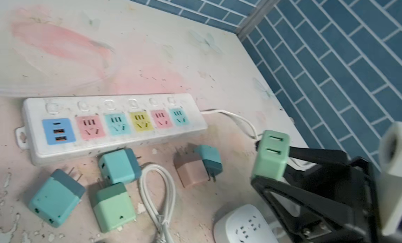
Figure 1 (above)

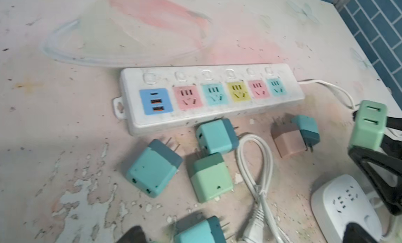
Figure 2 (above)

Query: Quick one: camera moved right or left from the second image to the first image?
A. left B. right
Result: B
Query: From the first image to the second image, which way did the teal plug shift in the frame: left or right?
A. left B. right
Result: B
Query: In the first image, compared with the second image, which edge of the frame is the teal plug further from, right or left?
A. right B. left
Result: A
